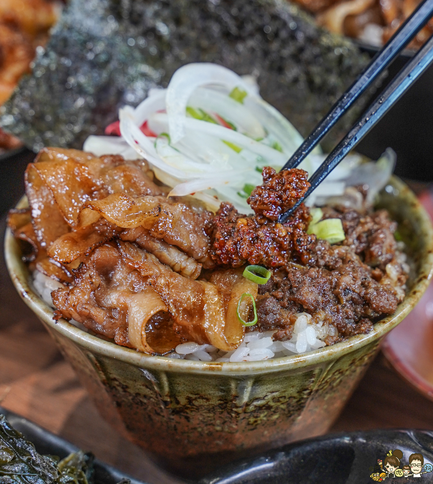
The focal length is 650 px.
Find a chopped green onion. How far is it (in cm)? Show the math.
Position in the image: (328, 230)
Edge pixels: (308, 227), (344, 232)
Apparent size = sqrt((344 - 308)^2 + (232 - 227)^2) = 36 px
True size ≈ 1.2 cm
Distance = focal length * true size / apparent size = 650 * 1.2 / 36 = 21.7 cm
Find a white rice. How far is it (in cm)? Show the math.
Position in the image: (253, 339)
Edge pixels: (35, 291), (403, 296)
Apparent size = sqrt((403 - 35)^2 + (296 - 291)^2) = 368 px
True size ≈ 11.2 cm
Distance = focal length * true size / apparent size = 650 * 11.2 / 368 = 19.8 cm
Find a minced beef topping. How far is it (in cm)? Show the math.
Position in the image: (311, 260)
Edge pixels: (216, 215), (398, 302)
Apparent size = sqrt((398 - 216)^2 + (302 - 215)^2) = 202 px
True size ≈ 6.4 cm
Distance = focal length * true size / apparent size = 650 * 6.4 / 202 = 20.6 cm
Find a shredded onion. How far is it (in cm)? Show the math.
Position in the image: (219, 140)
Edge pixels: (91, 136), (387, 179)
Apparent size = sqrt((387 - 91)^2 + (179 - 136)^2) = 299 px
True size ≈ 11.0 cm
Distance = focal length * true size / apparent size = 650 * 11.0 / 299 = 23.9 cm
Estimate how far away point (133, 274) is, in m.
0.198
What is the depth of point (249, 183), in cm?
23.3
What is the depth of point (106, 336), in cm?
19.5
